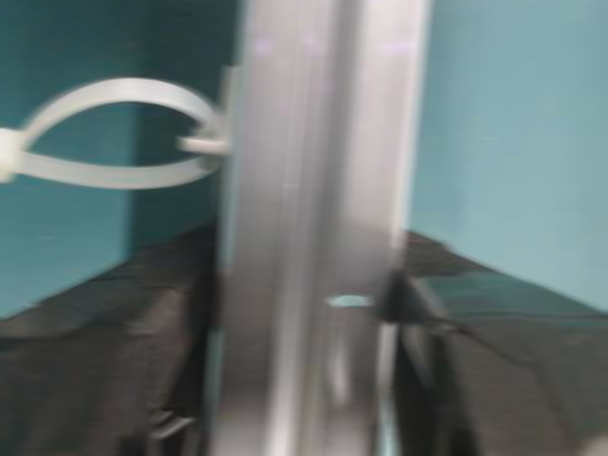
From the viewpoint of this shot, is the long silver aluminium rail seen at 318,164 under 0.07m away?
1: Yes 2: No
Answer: 2
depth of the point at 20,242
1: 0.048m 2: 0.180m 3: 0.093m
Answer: 2
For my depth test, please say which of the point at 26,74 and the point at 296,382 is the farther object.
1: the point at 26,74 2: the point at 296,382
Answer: 1
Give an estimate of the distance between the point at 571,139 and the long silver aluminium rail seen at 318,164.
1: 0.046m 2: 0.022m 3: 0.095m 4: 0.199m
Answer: 3
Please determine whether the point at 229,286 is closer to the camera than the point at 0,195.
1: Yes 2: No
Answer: 1
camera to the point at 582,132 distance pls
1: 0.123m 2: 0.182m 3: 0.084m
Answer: 2
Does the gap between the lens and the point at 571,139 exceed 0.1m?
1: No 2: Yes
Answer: 2
